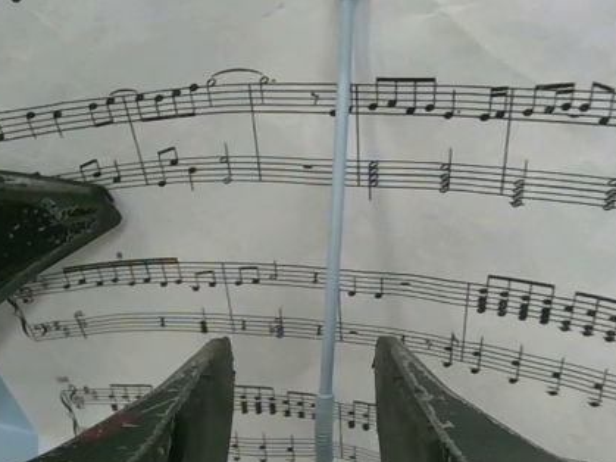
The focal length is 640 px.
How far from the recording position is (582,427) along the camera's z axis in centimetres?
16.4

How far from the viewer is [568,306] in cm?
15.4

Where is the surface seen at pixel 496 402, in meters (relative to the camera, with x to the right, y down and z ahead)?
(0.052, 0.048, 0.173)

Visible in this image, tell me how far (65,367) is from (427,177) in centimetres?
13.6

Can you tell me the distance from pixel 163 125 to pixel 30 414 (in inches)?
5.10

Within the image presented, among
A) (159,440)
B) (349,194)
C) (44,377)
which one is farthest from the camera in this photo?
(44,377)

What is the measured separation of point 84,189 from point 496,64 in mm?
104

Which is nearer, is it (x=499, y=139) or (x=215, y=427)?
(x=215, y=427)

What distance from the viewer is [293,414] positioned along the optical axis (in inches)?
7.93

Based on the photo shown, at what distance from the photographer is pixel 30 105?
156 millimetres

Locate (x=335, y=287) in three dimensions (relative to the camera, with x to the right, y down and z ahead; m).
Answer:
(0.008, 0.016, 0.176)

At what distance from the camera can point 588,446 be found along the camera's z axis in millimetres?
165

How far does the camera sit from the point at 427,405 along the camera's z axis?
9.9cm

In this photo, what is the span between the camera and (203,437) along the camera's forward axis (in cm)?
10.1

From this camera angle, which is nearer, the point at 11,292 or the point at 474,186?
the point at 474,186

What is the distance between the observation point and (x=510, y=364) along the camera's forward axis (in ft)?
0.544

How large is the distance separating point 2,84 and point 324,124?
3.03 inches
